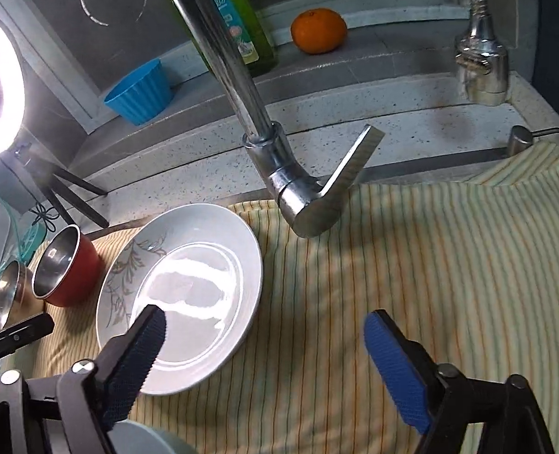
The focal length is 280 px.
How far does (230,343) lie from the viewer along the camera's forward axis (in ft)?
0.578

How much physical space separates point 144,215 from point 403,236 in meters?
0.353

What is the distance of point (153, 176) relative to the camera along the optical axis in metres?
0.443

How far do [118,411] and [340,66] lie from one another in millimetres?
365

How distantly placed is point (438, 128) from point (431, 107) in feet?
0.140

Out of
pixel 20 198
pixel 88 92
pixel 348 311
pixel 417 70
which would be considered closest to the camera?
pixel 348 311

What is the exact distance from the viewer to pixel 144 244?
0.903ft

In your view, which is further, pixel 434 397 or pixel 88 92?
pixel 88 92

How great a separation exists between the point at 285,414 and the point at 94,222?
1.520 feet

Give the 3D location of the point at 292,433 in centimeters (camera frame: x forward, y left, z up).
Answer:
(15.3, -1.1, -13.8)

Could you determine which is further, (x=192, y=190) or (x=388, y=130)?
(x=192, y=190)

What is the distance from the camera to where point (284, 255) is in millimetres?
231

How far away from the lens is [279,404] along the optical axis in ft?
0.551

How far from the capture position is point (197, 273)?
9.83 inches

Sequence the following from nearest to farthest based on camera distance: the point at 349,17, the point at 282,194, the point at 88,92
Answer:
1. the point at 282,194
2. the point at 349,17
3. the point at 88,92

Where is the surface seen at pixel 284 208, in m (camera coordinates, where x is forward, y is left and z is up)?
(0.223, -0.004, 0.014)

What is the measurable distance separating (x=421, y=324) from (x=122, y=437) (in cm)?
22.4

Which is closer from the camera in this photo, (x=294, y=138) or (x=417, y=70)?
(x=417, y=70)

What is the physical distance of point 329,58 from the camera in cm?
30.4

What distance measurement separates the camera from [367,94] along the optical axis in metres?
0.318

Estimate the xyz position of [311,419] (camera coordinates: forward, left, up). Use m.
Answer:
(0.156, -0.023, -0.126)

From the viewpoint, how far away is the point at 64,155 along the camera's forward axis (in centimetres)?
43.8

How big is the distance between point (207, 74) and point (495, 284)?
466mm
